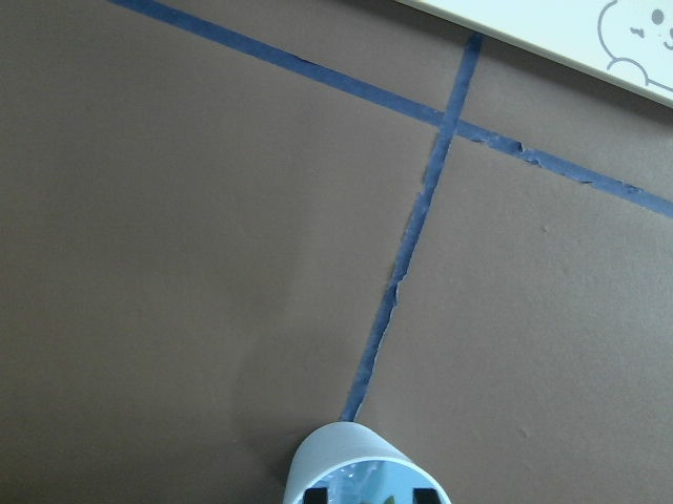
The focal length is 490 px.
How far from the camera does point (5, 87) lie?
0.267 m

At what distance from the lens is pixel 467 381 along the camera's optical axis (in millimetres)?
295

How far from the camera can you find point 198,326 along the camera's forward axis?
0.904 feet

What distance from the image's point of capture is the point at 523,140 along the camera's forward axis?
0.306m

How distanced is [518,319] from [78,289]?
25.7 cm

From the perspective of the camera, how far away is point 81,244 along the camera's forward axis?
0.883 feet

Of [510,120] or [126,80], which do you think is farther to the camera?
[510,120]

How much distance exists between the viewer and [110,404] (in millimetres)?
268

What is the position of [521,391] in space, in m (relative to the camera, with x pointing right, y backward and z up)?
(0.113, -0.300, -0.084)

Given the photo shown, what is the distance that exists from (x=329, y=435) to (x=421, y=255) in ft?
0.378

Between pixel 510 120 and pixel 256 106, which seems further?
pixel 510 120

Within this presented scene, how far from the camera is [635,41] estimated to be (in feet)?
1.044

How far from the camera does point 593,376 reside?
1.005 feet

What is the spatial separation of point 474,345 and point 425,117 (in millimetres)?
143

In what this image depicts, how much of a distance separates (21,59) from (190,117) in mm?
96

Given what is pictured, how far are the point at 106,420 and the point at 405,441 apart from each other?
169 mm

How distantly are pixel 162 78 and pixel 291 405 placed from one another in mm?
201

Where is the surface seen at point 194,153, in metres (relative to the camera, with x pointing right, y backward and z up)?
(-0.082, -0.279, 0.058)

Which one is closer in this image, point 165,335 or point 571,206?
point 165,335

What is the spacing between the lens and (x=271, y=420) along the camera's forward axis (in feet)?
0.915

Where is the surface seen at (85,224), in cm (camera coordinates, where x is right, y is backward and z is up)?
(-13.9, -27.0, 1.7)
